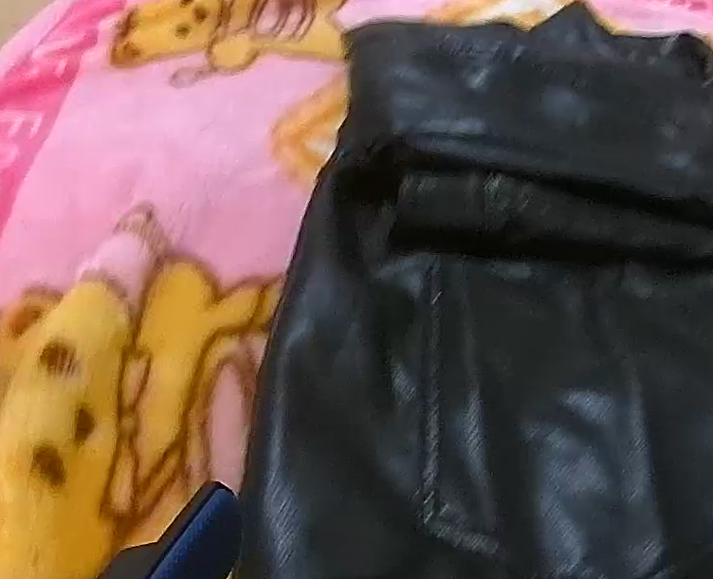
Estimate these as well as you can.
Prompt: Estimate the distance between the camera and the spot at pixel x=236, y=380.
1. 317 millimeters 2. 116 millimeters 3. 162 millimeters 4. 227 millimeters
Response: 4. 227 millimeters

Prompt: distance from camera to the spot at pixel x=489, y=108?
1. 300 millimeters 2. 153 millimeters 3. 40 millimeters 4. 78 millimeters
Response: 1. 300 millimeters

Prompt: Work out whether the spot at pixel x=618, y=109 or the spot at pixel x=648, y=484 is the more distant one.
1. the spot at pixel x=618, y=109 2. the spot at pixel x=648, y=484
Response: 1. the spot at pixel x=618, y=109

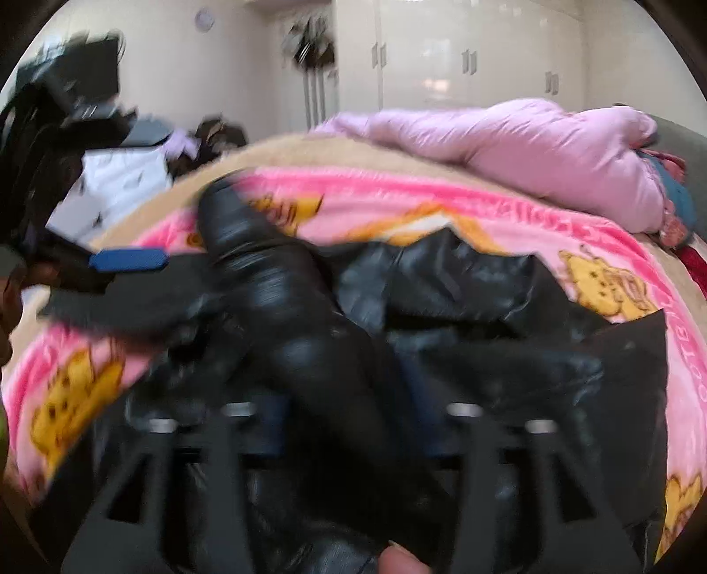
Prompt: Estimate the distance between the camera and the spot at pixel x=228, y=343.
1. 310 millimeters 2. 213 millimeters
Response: 2. 213 millimeters

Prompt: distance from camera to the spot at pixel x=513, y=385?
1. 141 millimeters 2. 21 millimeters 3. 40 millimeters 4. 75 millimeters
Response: 1. 141 millimeters

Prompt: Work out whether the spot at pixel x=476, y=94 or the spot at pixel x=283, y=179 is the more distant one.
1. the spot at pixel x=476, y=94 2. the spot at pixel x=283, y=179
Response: 1. the spot at pixel x=476, y=94

